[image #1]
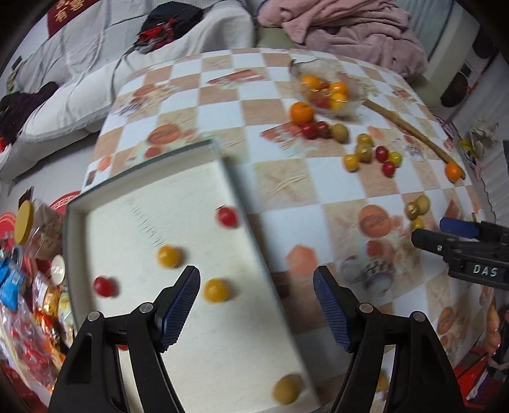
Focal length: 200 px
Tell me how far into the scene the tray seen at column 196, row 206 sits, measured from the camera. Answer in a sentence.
The tray seen at column 196, row 206 sits about 198 mm away.
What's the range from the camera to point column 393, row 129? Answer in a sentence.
Its depth is about 270 mm.
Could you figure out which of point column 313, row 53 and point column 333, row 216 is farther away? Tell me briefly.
Farther: point column 313, row 53
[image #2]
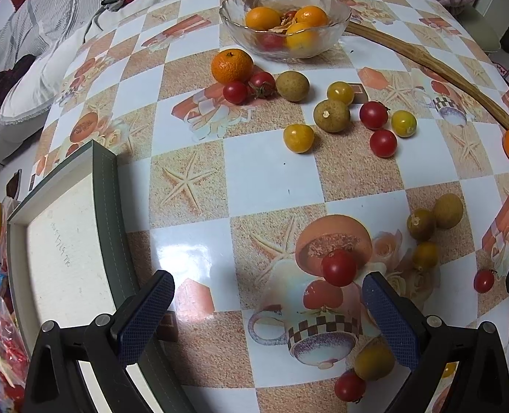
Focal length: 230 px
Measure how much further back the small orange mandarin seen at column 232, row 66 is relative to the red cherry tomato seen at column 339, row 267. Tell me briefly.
40 mm.
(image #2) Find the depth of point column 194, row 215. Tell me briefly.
160 mm from the camera.
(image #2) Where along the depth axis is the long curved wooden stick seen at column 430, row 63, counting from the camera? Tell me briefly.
Close to 159 mm.
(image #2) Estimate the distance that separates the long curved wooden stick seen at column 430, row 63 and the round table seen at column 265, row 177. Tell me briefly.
Around 238 mm.
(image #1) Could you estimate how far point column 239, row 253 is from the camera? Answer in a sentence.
I'd estimate 183 mm.
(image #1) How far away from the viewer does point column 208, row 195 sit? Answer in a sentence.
Point column 208, row 195 sits about 204 mm away.
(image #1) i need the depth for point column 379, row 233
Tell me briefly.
Somewhere near 197 mm.
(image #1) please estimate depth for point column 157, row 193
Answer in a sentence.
I'd say 202 mm.
